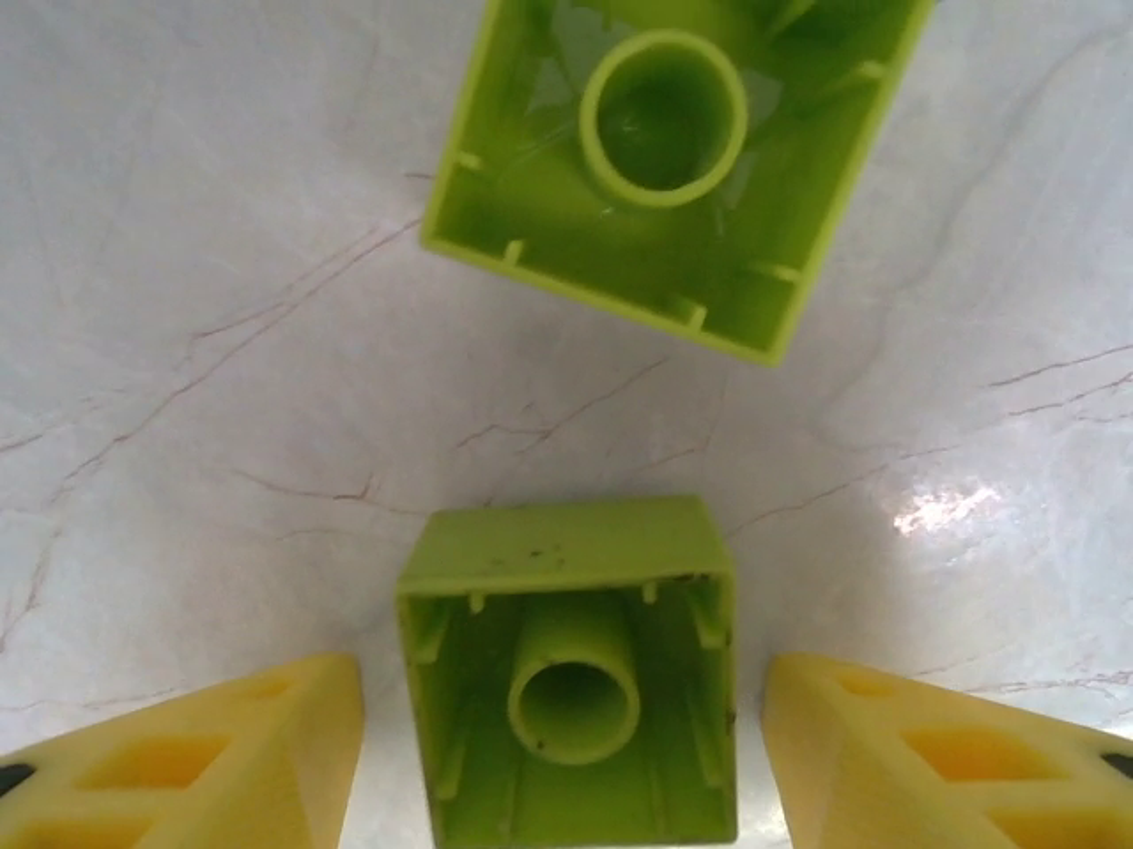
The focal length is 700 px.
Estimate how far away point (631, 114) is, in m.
0.073
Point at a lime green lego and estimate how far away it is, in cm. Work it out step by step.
Pixel: (569, 627)
Opposite edges: (409, 676), (731, 669)
Apparent size = sqrt((731 - 409)**2 + (676 - 669)**2) = 322 px
True size ~ 3.1 cm
Depth = focal length * true size / apparent size = 700 * 3.1 / 322 = 6.7 cm
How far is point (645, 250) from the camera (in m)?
0.078
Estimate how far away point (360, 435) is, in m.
0.084
